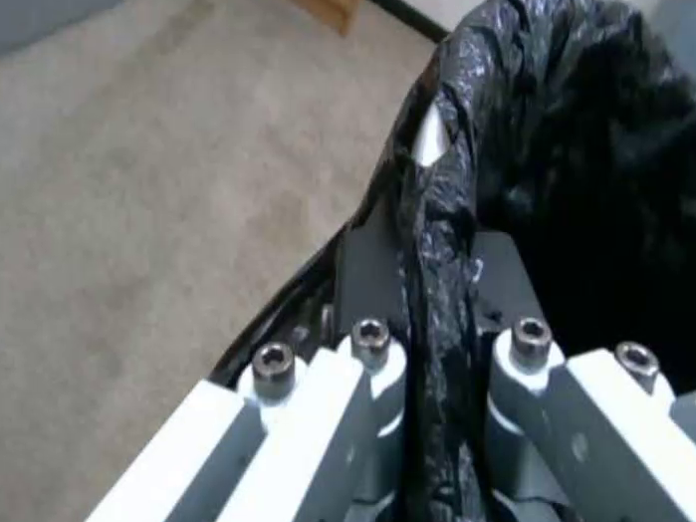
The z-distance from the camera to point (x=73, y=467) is 0.439 m.
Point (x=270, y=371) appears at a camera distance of 0.087 m.
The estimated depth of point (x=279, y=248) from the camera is 0.698 m.
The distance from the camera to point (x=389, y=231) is 0.115 m.
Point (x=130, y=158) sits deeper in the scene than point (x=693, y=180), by 0.476 m.
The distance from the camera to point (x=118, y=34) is 0.817 m.
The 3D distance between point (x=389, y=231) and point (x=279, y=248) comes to 0.593 m.
